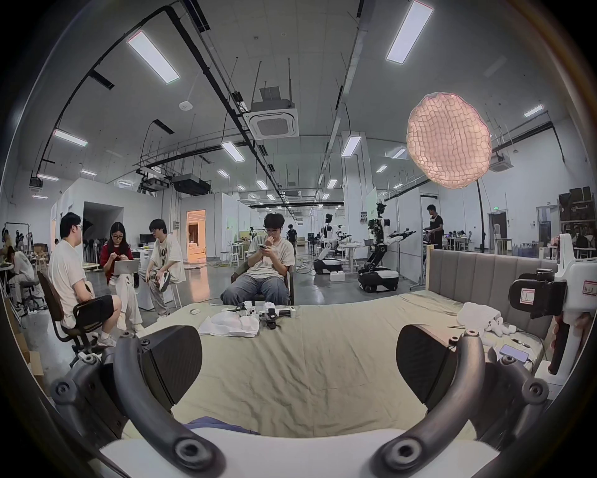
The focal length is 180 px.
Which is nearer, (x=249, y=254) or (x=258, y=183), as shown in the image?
(x=249, y=254)

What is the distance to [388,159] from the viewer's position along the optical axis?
6.994 meters

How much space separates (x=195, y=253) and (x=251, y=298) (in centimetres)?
696.5

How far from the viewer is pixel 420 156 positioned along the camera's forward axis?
4.242 ft

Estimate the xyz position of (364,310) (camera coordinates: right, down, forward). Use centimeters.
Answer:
(44.0, 47.4, 107.2)

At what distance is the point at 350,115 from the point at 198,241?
796.5 centimetres

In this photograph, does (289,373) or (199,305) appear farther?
(199,305)

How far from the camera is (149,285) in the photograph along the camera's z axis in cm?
152.8

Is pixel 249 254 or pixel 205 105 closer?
pixel 249 254

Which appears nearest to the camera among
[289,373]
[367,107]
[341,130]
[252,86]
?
[289,373]

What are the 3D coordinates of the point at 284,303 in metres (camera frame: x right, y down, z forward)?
(-0.107, 0.495, 1.301)

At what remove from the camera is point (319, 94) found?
4087mm

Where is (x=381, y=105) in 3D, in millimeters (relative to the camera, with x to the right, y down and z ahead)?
(2644, -4280, 4186)

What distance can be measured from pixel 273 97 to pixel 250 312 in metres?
5.668

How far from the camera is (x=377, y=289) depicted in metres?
2.724

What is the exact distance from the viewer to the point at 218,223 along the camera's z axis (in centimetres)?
702.9

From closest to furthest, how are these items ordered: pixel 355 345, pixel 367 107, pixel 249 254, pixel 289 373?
pixel 289 373
pixel 355 345
pixel 249 254
pixel 367 107

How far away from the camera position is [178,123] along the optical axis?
447.7 centimetres

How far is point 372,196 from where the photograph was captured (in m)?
4.291

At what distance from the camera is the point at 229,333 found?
2.571 feet

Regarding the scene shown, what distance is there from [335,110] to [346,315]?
240.87 inches

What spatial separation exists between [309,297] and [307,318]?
6.229ft

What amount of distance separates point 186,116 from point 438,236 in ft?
27.346
